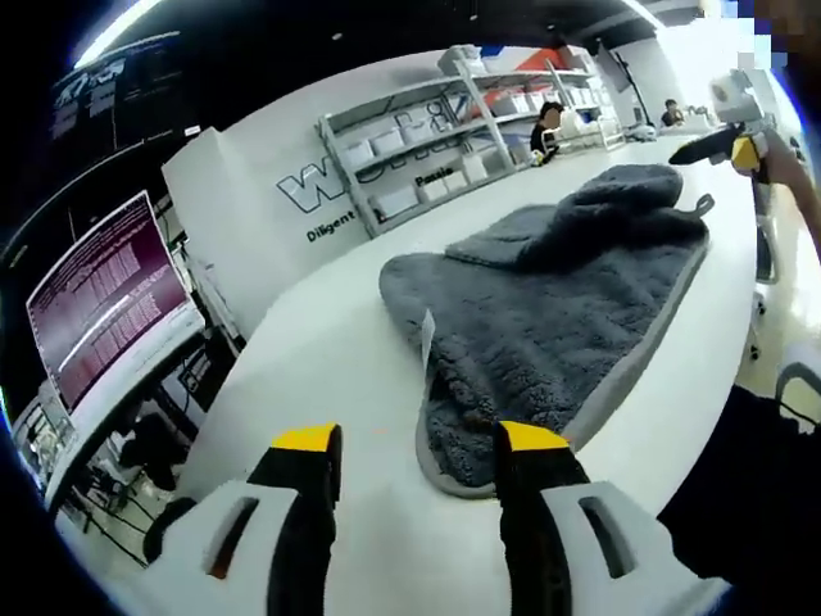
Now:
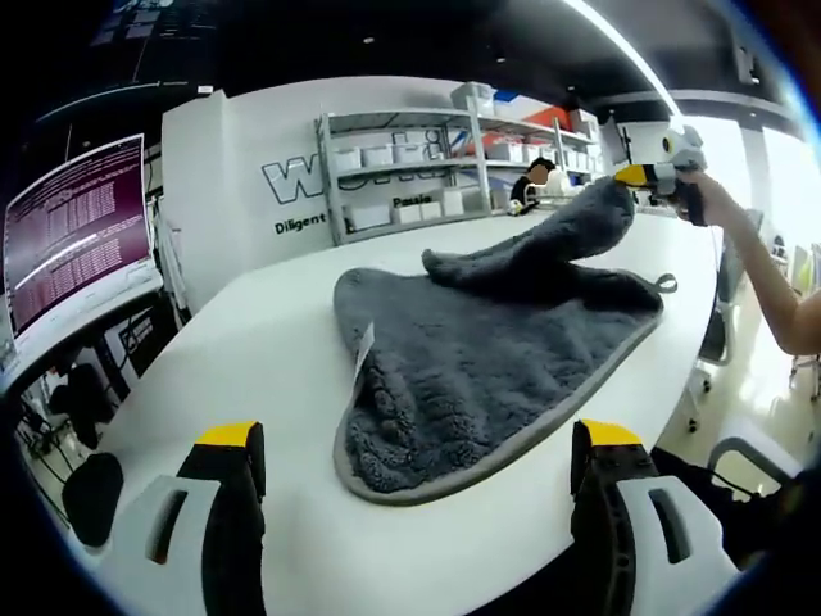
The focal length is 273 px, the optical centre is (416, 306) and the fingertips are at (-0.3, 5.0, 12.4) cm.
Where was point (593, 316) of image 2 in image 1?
[642, 254]
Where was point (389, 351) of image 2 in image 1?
[451, 335]
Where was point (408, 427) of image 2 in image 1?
[492, 414]
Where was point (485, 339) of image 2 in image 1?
[540, 300]
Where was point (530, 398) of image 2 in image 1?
[601, 351]
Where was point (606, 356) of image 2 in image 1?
[666, 294]
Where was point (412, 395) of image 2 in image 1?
[486, 378]
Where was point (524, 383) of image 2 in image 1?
[591, 338]
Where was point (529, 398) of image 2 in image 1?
[600, 351]
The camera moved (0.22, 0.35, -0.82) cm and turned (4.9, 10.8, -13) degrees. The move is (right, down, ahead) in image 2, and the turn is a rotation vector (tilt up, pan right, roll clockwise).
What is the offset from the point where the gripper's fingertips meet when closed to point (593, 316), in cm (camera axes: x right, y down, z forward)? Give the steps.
In image 1: (642, 254)
Lens distortion: too large to triangulate
Estimated depth ~ 22.1 cm
Right of the camera ~ 16.9 cm
Down from the camera ~ 0.9 cm
Offset = (right, down, depth) - fingertips = (16.9, 0.9, 22.1) - (-0.3, 5.0, 12.4) = (17.2, -4.1, 9.7) cm
Between the fingers? no
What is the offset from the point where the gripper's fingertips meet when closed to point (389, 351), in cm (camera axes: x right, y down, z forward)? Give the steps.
In image 1: (451, 335)
Lens distortion: small
Corrected for the turn = (451, 335) rotated by (-4.9, -10.8, 13) degrees = (390, 360)
Disparity in y = 360 - 351 = 9 px, too small to triangulate
Estimated depth ~ 20.2 cm
Right of the camera = (x - centre x) * depth / focal length = (389 - 416) * 20.2 / 273 = -2.0 cm
Down from the camera = (y - centre y) * depth / focal length = (351 - 306) * 20.2 / 273 = 3.3 cm
Offset = (right, down, depth) - fingertips = (-2.0, 3.3, 20.2) - (-0.3, 5.0, 12.4) = (-1.7, -1.7, 7.8) cm
Between the fingers? no
